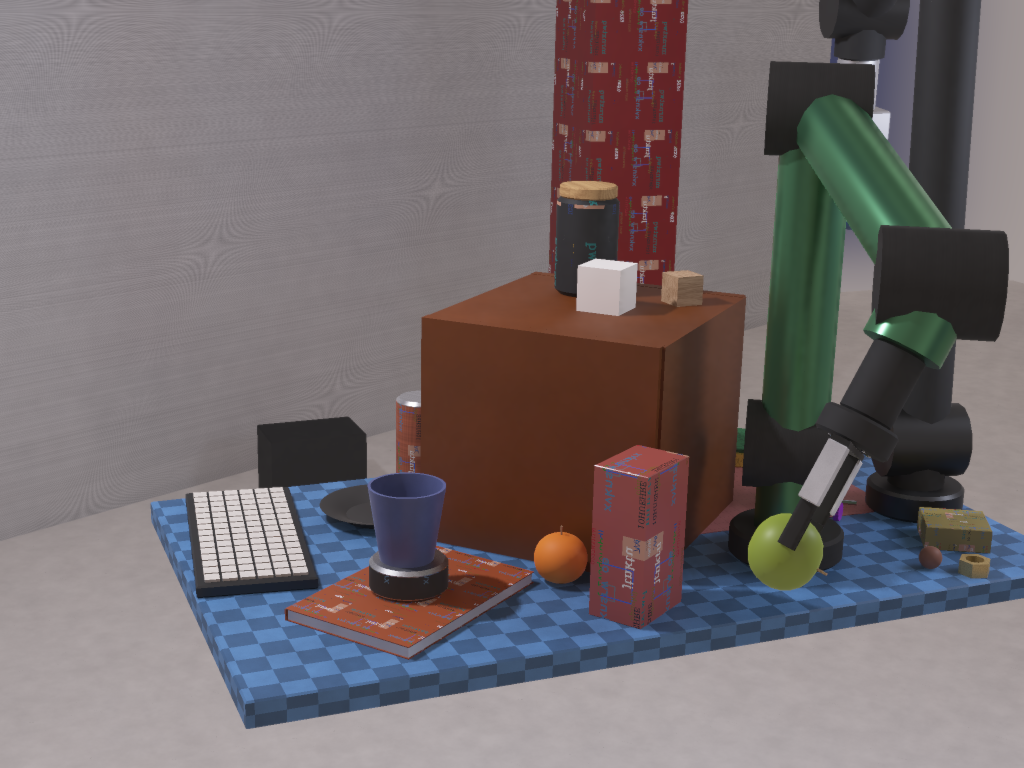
Hey, which is nearer the camera, the spot at pixel column 52, row 370 or the ball seen at column 930, row 557?

The ball seen at column 930, row 557

Hey, which is nearer the camera, the box seen at column 954, row 530 or the cup seen at column 406, row 517?

The cup

Hey, which is nearer the camera, the keyboard seen at column 247, row 543 or the spot at pixel column 466, row 734?

The keyboard seen at column 247, row 543

Hey, which is nearer the camera, the spot at pixel column 959, row 619 or the spot at pixel column 870, row 489?

The spot at pixel column 870, row 489

Hey, which is nearer the camera, the spot at pixel column 769, row 487 or the spot at pixel column 640, row 731?

The spot at pixel column 769, row 487

distance from camera to the spot at pixel column 527, row 523 in centimetres? Round it. Spell it out.

One hundred sixty-seven centimetres

Estimate the distance that separates the box seen at column 954, row 530 and the cup seen at column 406, row 517. (in centimetres) Round it. Spell it out.

Sixty-eight centimetres

how far between the keyboard seen at column 247, row 543 and the ball seen at column 930, row 557
(in centimetres) Round it. Spell it out.

Seventy-eight centimetres

